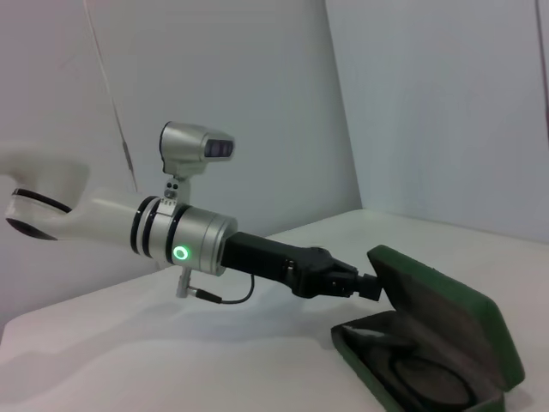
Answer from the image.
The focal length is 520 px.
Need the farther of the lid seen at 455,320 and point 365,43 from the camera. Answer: Point 365,43.
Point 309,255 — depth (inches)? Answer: 17.1 inches.
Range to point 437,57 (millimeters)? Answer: 623 millimeters.
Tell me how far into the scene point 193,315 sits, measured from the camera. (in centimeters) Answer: 58.6 centimeters.
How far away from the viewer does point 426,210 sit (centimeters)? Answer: 74.3 centimeters.
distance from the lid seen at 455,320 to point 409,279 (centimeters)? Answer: 4.6 centimeters.
